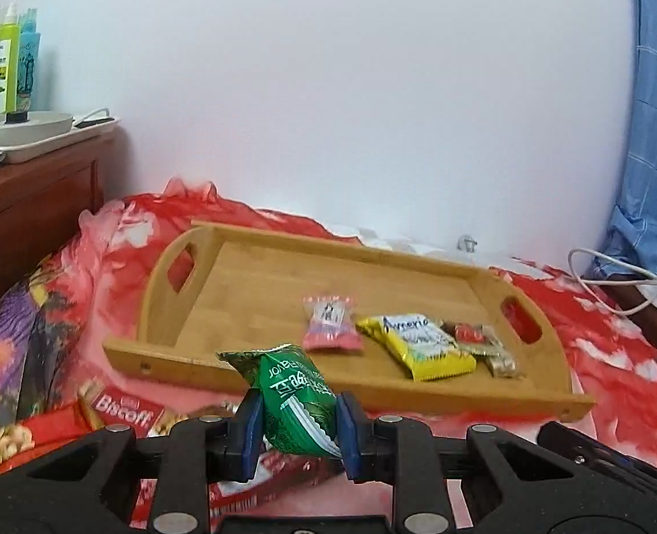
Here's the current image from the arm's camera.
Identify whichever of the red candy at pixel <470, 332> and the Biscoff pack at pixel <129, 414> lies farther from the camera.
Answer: The red candy.
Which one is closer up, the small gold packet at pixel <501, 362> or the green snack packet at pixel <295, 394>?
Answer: The green snack packet.
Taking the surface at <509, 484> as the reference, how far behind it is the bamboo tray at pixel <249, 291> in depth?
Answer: 33.0 centimeters.
